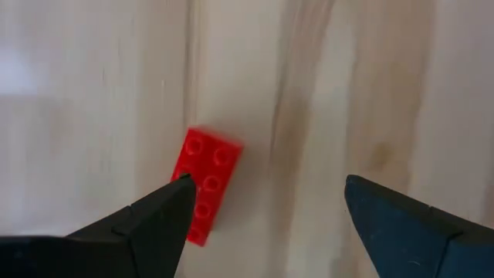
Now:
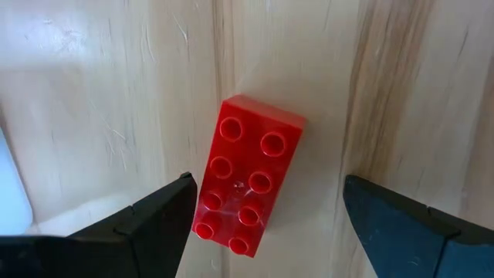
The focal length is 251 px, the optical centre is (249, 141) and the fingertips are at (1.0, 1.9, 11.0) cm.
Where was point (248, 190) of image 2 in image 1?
[202, 190]
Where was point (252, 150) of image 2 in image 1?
[207, 161]
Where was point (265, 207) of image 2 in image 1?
[214, 203]
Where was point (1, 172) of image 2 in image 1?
out of view
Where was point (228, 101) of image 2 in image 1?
[193, 127]
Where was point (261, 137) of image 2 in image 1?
[214, 152]
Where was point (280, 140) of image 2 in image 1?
[227, 154]
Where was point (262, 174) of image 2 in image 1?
[214, 177]
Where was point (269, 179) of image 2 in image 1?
[218, 181]
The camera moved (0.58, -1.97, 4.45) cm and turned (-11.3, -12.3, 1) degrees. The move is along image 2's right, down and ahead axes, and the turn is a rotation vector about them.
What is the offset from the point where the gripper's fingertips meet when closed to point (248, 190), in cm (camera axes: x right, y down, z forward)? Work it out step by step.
In image 1: (202, 190)
Lens distortion: small
Without the rotation = (202, 190) rotated by (11.3, 12.3, -1) degrees = (257, 140)
Disparity in y = 140 − 190 = -50 px
Pixels from centre = 140 − 141 = -1 px
Depth = (focal length × move down − pixels from centre × move ahead) ÷ disparity = (251 × (-1.97) − (-1) × 4.45) ÷ (-50) = (-494.47 − (-4.45)) ÷ (-50) = -490.02 ÷ (-50) = 9.8 cm
Right of the camera = (x − centre x) × depth ÷ focal length = (248 − 249) × 9.8 ÷ 251 = 0.0 cm
Down from the camera = (y − centre y) × depth ÷ focal length = (190 − 141) × 9.8 ÷ 251 = 1.9 cm
Offset = (right, down, depth) − fingertips = (0.0, 1.9, 9.8) − (1.0, 1.9, 11.0) = (-1.0, 0.0, -1.2) cm
Between the fingers? yes
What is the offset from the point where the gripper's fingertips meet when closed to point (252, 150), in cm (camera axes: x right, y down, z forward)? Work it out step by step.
In image 1: (207, 161)
Lens distortion: small
Without the rotation = (207, 161) rotated by (11.3, 12.3, -1) degrees = (261, 111)
Disparity in y = 111 − 150 = -39 px
Pixels from centre = 111 − 141 = -30 px
Depth = (focal length × move down − pixels from centre × move ahead) ÷ disparity = (251 × (-1.97) − (-30) × 4.45) ÷ (-39) = (-494.47 − (-133.5)) ÷ (-39) = -360.97 ÷ (-39) = 9.3 cm
Right of the camera = (x − centre x) × depth ÷ focal length = (252 − 249) × 9.3 ÷ 251 = 0.1 cm
Down from the camera = (y − centre y) × depth ÷ focal length = (150 − 141) × 9.3 ÷ 251 = 0.3 cm
Offset = (right, down, depth) − fingertips = (0.1, 0.3, 9.3) − (1.0, 1.9, 11.0) = (-0.9, -1.6, -1.7) cm
Between the fingers? no
